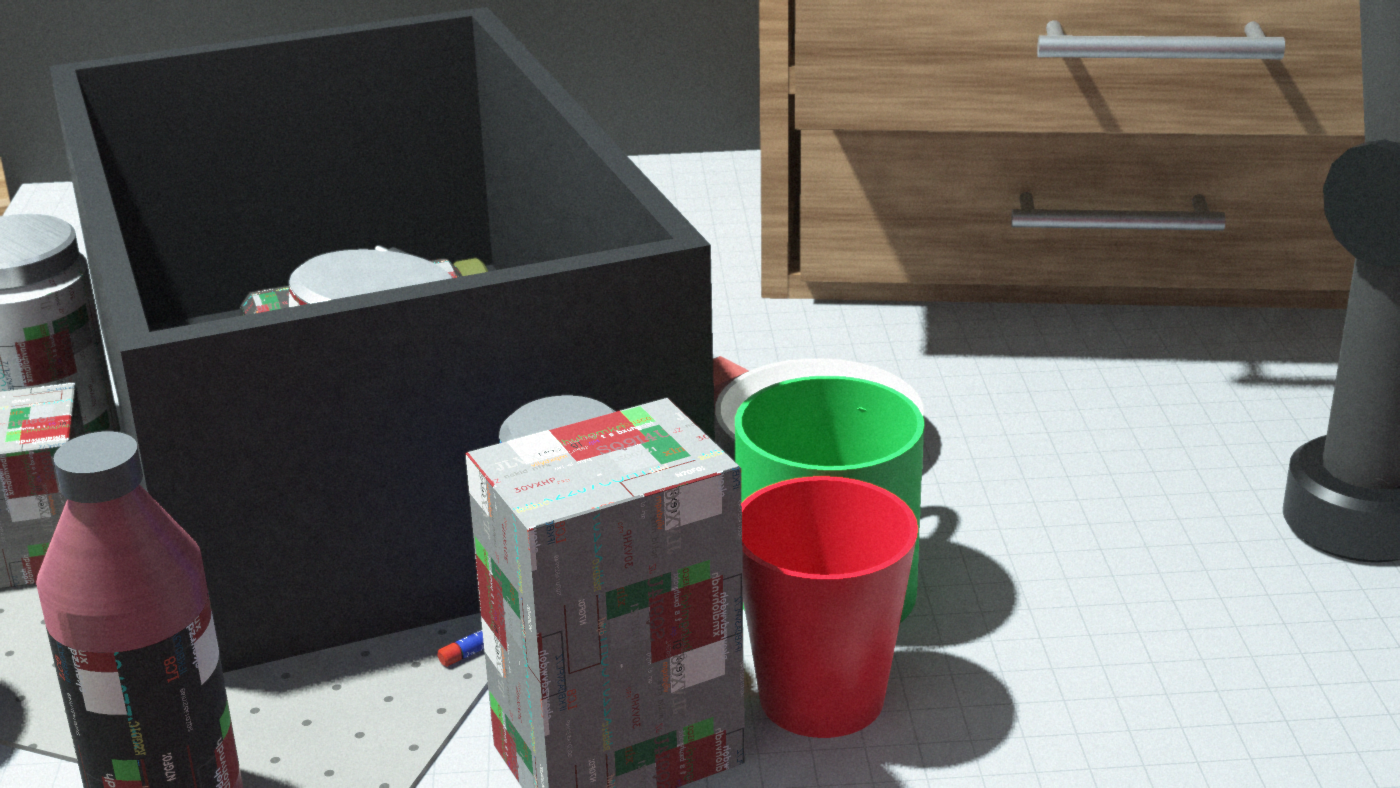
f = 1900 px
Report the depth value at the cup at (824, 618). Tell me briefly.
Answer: Estimated at 78.0 cm.
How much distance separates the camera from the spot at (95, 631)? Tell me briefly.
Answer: 70.7 cm.
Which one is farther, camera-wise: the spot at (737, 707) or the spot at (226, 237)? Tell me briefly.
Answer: The spot at (226, 237), it's more distant.
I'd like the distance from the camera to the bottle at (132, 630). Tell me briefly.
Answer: Roughly 70.9 cm.
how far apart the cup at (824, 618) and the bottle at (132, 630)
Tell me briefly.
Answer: Roughly 27.3 cm in a straight line.
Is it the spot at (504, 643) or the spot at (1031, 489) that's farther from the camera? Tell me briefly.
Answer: The spot at (1031, 489) is the more distant one.
